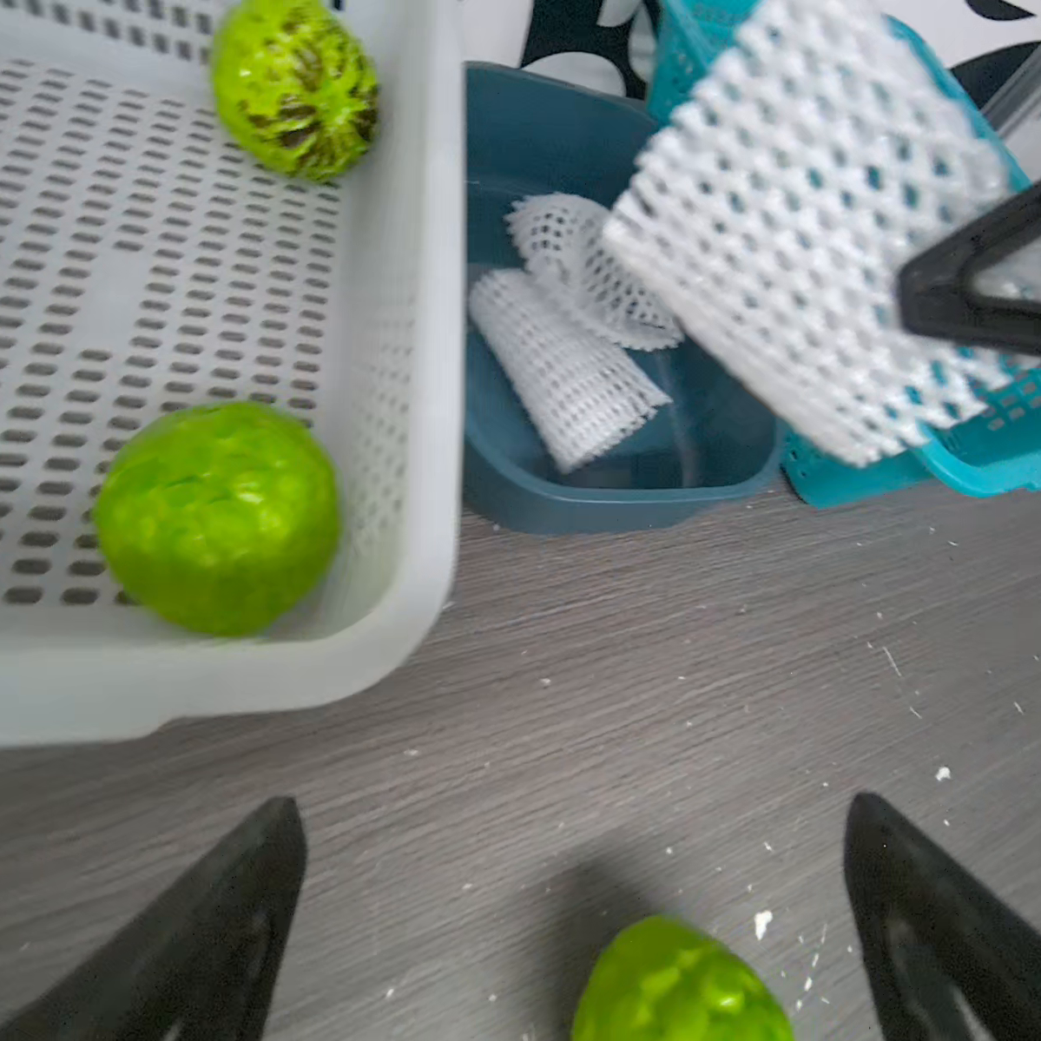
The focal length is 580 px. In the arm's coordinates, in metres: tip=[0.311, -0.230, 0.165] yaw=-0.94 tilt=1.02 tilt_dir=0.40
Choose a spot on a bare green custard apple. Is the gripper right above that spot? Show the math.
Bare green custard apple: pixel (295, 81)
Where the gripper would land: (423, 842)
Gap right in the image ≈ -0.099 m
Gap up in the image ≈ 0.279 m
Image right, in the arm's axes = (cos(yaw), sin(yaw)) = (cos(-0.94), sin(-0.94)) = (0.590, -0.808)
Image up, in the arm's axes = (-sin(yaw), cos(yaw)) = (0.808, 0.590)
Move = gap right × image right + gap up × image up = -0.099 × (0.590, -0.808) + 0.279 × (0.808, 0.590) = (0.167, 0.245) m
Goal = tip + move = (0.311, -0.230) + (0.167, 0.245) = (0.478, 0.015) m
Length of the move = √(0.167² + 0.245²) = 0.297 m
Lined up (within 0.02 m)? 0.297 ≥ 0.02, so no
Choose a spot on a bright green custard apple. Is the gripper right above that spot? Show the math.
Bright green custard apple: pixel (220, 490)
Where the gripper would land: (423, 842)
Gap right in the image ≈ -0.080 m
Gap up in the image ≈ 0.084 m
Image right, in the arm's axes = (cos(yaw), sin(yaw)) = (cos(-0.94), sin(-0.94)) = (0.590, -0.808)
Image up, in the arm's axes = (-sin(yaw), cos(yaw)) = (0.808, 0.590)
Move = gap right × image right + gap up × image up = -0.080 × (0.590, -0.808) + 0.084 × (0.808, 0.590) = (0.021, 0.114) m
Goal = tip + move = (0.311, -0.230) + (0.021, 0.114) = (0.332, -0.116) m
Length of the move = √(0.021² + 0.114²) = 0.116 m
Lined up (within 0.02 m)? 0.116 ≥ 0.02, so no
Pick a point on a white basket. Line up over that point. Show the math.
White basket: pixel (11, 262)
Where the gripper would land: (423, 842)
Gap right in the image ≈ -0.196 m
Gap up in the image ≈ 0.201 m
Image right, in the arm's axes = (cos(yaw), sin(yaw)) = (cos(-0.94), sin(-0.94)) = (0.590, -0.808)
Image up, in the arm's axes = (-sin(yaw), cos(yaw)) = (0.808, 0.590)
Move = gap right × image right + gap up × image up = -0.196 × (0.590, -0.808) + 0.201 × (0.808, 0.590) = (0.047, 0.277) m
Goal = tip + move = (0.311, -0.230) + (0.047, 0.277) = (0.358, 0.047) m
Length of the move = √(0.047² + 0.277²) = 0.281 m
Already lined up (within 0.02 m)? 0.281 ≥ 0.02, so no
